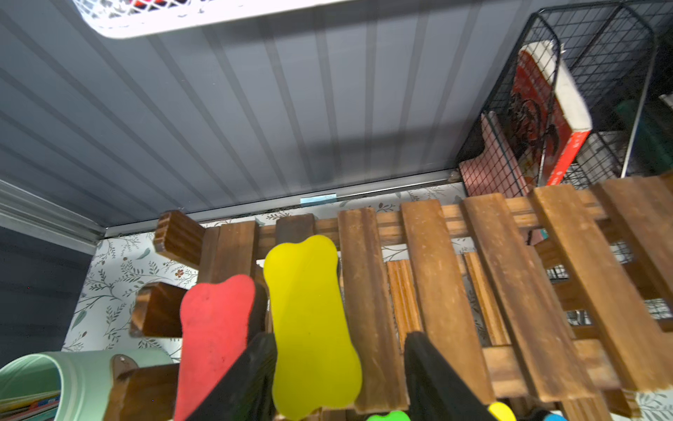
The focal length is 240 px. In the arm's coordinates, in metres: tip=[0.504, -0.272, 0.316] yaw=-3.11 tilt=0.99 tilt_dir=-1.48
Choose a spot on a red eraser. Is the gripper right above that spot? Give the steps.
Red eraser: pixel (214, 342)
Going straight down, the gripper lands at: (338, 344)
Gap right in the image: about -0.058 m
Gap up in the image: about 0.002 m
Image right, in the arm's axes = (cos(yaw), sin(yaw)) = (cos(-3.11), sin(-3.11)) = (-1.000, -0.032)
Image up, in the arm's axes = (-sin(yaw), cos(yaw)) = (0.032, -1.000)
Move = gap right * image right + gap up * image up = -0.058 * (-1.000, -0.032) + 0.002 * (0.032, -1.000) = (0.058, 0.000) m
Target = tip + move = (0.504, -0.272) + (0.058, 0.000) = (0.562, -0.272) m
Length of the move = sqrt(0.058^2 + 0.000^2) = 0.058 m
Lined up (within 0.02 m)? 0.058 >= 0.02, so no
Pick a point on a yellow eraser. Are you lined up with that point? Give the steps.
Yellow eraser: pixel (310, 321)
Going straight down, the gripper lands at: (338, 344)
Gap right in the image: about -0.013 m
Gap up in the image: about 0.009 m
Image right, in the arm's axes = (cos(yaw), sin(yaw)) = (cos(-3.11), sin(-3.11)) = (-1.000, -0.032)
Image up, in the arm's axes = (-sin(yaw), cos(yaw)) = (0.032, -1.000)
Move = gap right * image right + gap up * image up = -0.013 * (-1.000, -0.032) + 0.009 * (0.032, -1.000) = (0.013, -0.009) m
Target = tip + move = (0.504, -0.272) + (0.013, -0.009) = (0.517, -0.281) m
Length of the move = sqrt(0.013^2 + (-0.009)^2) = 0.016 m
Lined up (within 0.02 m)? 0.016 < 0.02, so yes
